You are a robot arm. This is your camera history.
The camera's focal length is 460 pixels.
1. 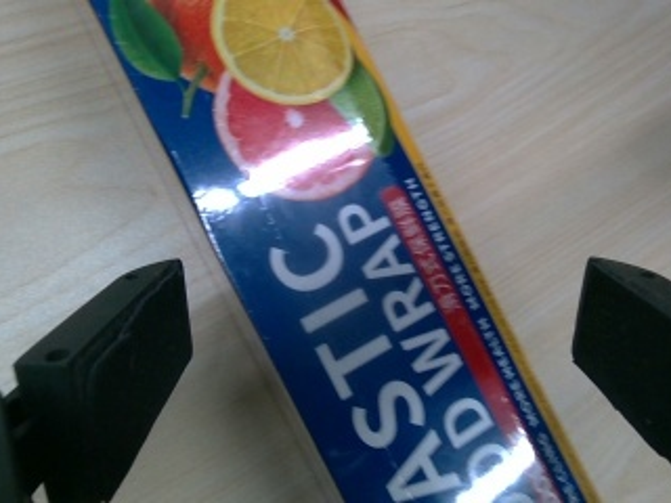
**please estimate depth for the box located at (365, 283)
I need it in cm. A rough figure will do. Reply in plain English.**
The box located at (365, 283) has a depth from the camera of 9 cm.

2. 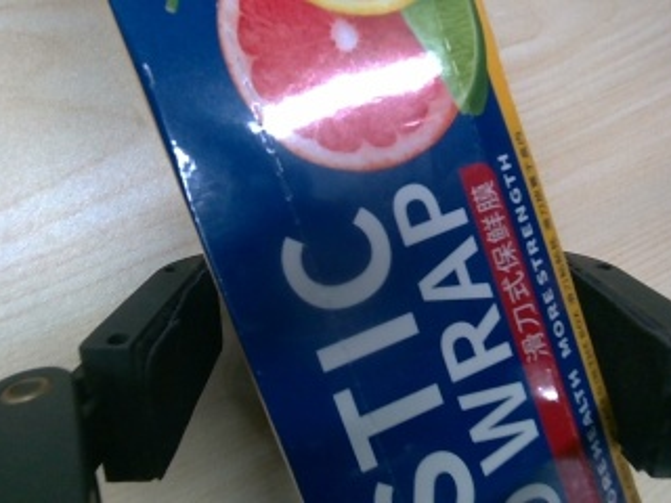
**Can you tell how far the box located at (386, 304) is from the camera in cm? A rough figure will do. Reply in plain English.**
Seen from the camera, the box located at (386, 304) lies at a depth of 6 cm.

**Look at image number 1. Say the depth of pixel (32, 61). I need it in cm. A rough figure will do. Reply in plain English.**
The camera is separated from pixel (32, 61) by 13 cm.

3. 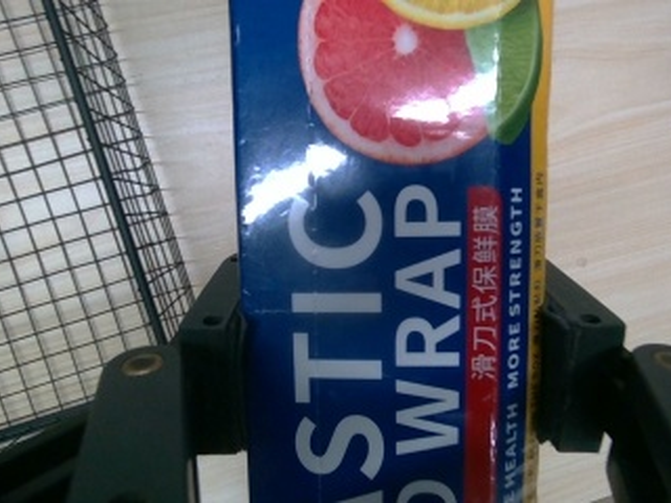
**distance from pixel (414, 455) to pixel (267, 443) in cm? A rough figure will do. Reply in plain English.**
The distance from pixel (414, 455) to pixel (267, 443) is 2 cm.

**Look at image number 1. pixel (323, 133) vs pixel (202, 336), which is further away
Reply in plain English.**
Measured from the camera, the farther of pixel (323, 133) and pixel (202, 336) is pixel (202, 336).

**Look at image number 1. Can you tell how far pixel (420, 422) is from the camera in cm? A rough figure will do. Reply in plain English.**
The scene depth at pixel (420, 422) is 9 cm.

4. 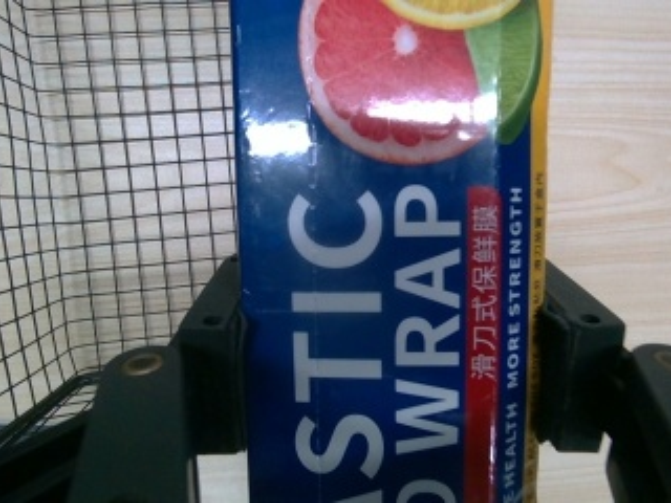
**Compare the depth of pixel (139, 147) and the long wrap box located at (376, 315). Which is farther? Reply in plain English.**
Of pixel (139, 147) and the long wrap box located at (376, 315), the camera is farther from pixel (139, 147).

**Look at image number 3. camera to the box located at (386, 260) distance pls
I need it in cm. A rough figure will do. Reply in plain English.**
From where the picture was taken, the box located at (386, 260) is about 7 cm away.

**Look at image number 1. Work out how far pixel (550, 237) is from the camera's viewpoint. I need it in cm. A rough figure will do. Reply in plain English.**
The depth of pixel (550, 237) is 17 cm.

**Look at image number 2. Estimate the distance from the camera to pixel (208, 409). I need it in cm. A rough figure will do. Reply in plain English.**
The camera sees pixel (208, 409) at a depth of 10 cm.

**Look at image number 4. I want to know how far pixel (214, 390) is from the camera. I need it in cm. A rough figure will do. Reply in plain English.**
Pixel (214, 390) appears at a camera distance of 7 cm.

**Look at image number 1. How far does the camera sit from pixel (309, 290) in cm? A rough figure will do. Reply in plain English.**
The z-distance from the camera to pixel (309, 290) is 9 cm.

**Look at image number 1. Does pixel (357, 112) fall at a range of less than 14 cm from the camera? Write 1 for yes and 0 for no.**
1

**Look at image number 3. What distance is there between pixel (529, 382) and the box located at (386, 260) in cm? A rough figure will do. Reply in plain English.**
The distance from pixel (529, 382) to the box located at (386, 260) is 3 cm.

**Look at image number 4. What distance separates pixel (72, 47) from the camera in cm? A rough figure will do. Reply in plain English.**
The distance from the camera to pixel (72, 47) is 22 cm.

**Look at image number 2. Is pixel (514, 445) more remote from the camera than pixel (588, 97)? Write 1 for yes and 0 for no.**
0

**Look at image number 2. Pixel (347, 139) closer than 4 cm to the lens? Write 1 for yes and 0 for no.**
0

